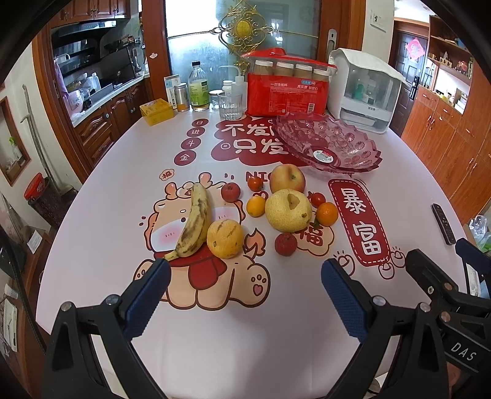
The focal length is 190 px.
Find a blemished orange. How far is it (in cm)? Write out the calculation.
Position in the image: (225, 238)
Edges: (225, 218), (225, 258)
Apparent span = 258 - 218 = 40 px
Real span ≈ 5.5 cm
Distance from the camera = focal length · real span / apparent span = 190 · 5.5 / 40 = 26.1 cm
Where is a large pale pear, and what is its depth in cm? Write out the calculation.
Position in the image: (288, 210)
Edges: (264, 211), (311, 211)
Apparent span = 311 - 264 = 47 px
Real span ≈ 7.0 cm
Distance from the camera = focal length · real span / apparent span = 190 · 7.0 / 47 = 28.3 cm
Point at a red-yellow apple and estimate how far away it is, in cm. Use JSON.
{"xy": [288, 178], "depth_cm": 30.6}
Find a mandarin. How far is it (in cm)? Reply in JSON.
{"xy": [327, 214], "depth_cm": 29.0}
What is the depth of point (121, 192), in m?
0.36
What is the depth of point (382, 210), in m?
0.33
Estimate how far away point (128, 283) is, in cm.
23.9
